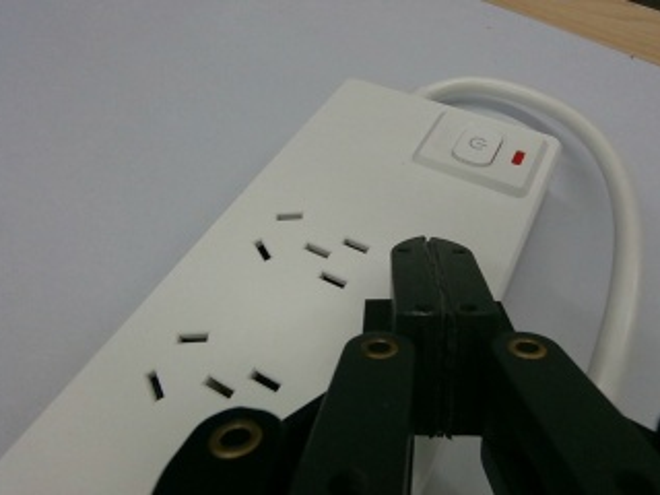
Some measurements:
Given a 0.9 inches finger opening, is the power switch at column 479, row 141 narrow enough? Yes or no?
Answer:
yes
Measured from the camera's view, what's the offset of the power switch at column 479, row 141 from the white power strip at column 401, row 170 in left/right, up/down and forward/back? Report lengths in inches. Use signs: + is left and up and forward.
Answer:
-1.0, 0.4, 0.1
